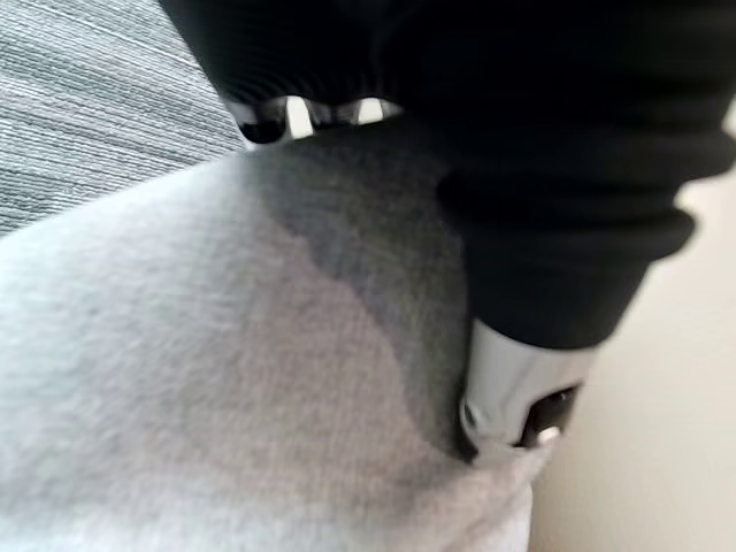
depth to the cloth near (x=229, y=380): 0.079 m
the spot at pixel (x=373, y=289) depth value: 0.084 m
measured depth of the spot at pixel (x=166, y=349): 0.076 m
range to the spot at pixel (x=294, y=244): 0.083 m
